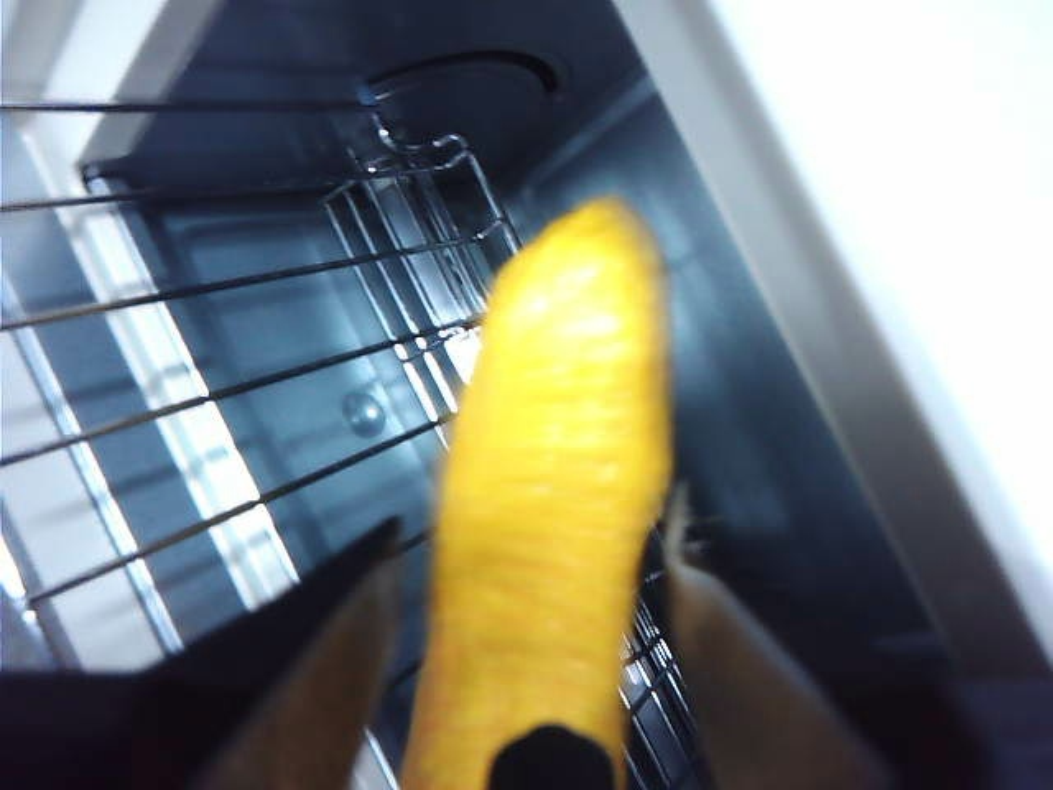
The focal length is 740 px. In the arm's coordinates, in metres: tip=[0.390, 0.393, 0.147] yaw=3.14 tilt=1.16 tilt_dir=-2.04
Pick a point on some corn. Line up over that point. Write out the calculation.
Corn: at (552, 545)
Going straight down, the gripper lands at: (538, 535)
Gap right in the picture ≈ -0.010 m
Gap up in the picture ≈ -0.008 m
Picture right, in the arm's axes = (cos(yaw), sin(yaw)) = (cos(3.14), sin(3.14)) = (-1.000, 0.002)
Picture up, in the arm's axes = (-sin(yaw), cos(yaw)) = (-0.002, -1.000)
Move = gap right * picture right + gap up * picture up = -0.010 * (-1.000, 0.002) + (-0.008) * (-0.002, -1.000) = (0.010, 0.008) m
New position = tip + move = (0.390, 0.393) + (0.010, 0.008) = (0.400, 0.401) m
Distance to move = sqrt(0.010^2 + 0.008^2) = 0.013 m
Lined up before moving (within 0.02 m)? 0.013 < 0.02, so yes
